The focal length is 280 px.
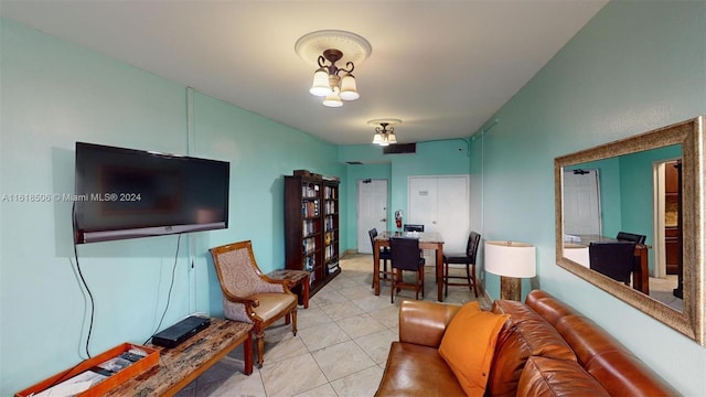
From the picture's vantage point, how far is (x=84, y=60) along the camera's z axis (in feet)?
6.38

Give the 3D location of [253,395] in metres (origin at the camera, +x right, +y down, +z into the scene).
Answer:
(-0.75, 1.48, 2.13)

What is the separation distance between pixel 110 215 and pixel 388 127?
11.2 feet

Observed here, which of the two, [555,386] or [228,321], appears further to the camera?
[228,321]

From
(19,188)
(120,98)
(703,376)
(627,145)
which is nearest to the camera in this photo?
(703,376)

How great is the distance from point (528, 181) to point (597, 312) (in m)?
1.26

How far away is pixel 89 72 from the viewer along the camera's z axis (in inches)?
77.8

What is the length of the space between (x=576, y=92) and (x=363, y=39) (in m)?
1.35

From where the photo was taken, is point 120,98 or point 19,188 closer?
point 19,188

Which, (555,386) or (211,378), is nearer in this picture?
(555,386)

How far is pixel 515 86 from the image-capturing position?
264cm

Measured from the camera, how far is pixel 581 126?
1.69 metres

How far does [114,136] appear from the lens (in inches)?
83.3

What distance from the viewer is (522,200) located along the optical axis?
2637 millimetres

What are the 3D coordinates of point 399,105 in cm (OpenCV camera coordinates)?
(54, -107, 326)

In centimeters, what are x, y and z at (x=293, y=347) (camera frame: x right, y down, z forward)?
(-58, 147, 279)

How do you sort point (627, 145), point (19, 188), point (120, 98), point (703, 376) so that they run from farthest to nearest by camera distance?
point (120, 98), point (19, 188), point (627, 145), point (703, 376)

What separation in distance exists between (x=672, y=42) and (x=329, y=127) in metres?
3.74

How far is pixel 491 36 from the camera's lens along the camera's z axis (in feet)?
5.91

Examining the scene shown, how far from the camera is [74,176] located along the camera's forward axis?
1.84m

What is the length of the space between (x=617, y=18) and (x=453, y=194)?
4.37m

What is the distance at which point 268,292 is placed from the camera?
3066 mm

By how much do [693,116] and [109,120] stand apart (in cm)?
318
